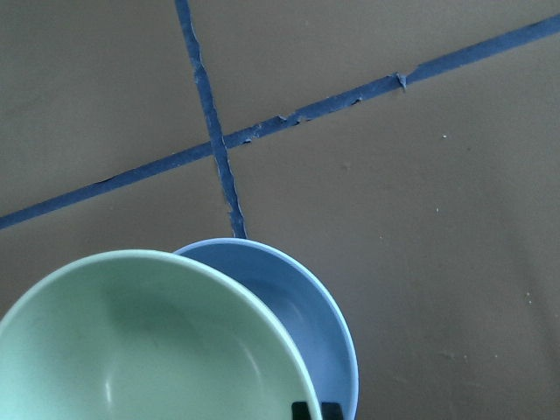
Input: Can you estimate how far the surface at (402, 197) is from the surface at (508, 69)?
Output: approx. 9.4 cm
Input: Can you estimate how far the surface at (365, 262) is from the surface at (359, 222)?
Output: approx. 2.5 cm
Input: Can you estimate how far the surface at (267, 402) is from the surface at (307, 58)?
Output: approx. 20.6 cm
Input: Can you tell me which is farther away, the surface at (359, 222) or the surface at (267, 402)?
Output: the surface at (359, 222)
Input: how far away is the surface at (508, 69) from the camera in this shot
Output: approx. 23.3 cm
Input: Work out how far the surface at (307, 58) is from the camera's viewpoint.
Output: approx. 26.6 cm
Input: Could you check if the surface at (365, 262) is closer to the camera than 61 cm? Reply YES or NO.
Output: YES
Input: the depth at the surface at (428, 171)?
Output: approx. 24.2 cm
